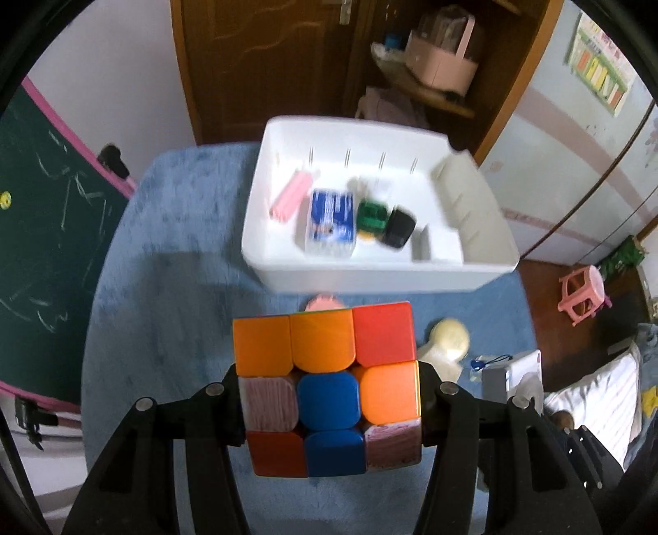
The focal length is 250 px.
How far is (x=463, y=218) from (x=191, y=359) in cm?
41.6

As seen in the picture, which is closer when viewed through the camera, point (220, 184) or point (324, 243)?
point (324, 243)

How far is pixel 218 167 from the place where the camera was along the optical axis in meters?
0.36

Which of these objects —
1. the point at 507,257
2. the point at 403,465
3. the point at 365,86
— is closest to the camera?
the point at 403,465

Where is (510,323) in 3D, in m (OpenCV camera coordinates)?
(0.263, 0.070, 0.296)

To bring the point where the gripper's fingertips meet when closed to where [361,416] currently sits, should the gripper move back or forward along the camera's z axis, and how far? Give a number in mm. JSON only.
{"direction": "back", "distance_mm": 60}

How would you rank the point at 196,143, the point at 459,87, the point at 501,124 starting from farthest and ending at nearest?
the point at 196,143 → the point at 459,87 → the point at 501,124

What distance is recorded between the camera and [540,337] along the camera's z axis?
1.01m

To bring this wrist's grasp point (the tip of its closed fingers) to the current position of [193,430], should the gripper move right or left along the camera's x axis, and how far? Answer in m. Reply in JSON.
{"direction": "left", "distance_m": 0.040}

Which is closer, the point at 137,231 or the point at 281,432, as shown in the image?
the point at 281,432

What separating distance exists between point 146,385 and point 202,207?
0.831ft

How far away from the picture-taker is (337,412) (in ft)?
0.23

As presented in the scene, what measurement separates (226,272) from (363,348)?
25.2 cm

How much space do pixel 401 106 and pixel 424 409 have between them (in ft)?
3.70

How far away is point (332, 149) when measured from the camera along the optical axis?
14.14 inches

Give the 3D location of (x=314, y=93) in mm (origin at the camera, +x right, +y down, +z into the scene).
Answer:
(-73, -898, 1012)

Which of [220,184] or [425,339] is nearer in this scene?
[425,339]

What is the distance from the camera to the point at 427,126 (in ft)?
2.79

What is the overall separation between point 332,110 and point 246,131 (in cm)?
49.3

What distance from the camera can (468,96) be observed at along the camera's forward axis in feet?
1.89

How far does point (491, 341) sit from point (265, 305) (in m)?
0.29

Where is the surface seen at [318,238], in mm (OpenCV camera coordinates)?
(-12, -41, 281)

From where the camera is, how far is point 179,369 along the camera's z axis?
0.750 feet

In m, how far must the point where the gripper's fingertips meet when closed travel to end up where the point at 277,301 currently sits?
0.16

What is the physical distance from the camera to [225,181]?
0.35 metres

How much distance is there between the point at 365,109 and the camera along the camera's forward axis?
872 millimetres

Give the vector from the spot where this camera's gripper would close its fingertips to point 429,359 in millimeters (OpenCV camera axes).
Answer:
(104, 53, 108)
